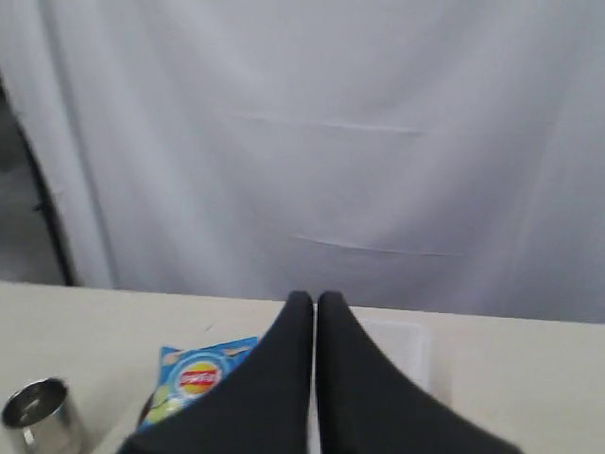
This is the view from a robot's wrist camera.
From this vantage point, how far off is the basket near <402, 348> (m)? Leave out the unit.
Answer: 0.550
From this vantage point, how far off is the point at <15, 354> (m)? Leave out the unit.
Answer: 0.692
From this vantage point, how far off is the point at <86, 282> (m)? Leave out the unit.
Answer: 1.169
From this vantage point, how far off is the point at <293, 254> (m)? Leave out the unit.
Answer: 1.128
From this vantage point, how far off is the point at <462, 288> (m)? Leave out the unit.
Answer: 1.069
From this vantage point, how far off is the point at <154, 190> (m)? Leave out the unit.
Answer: 1.072
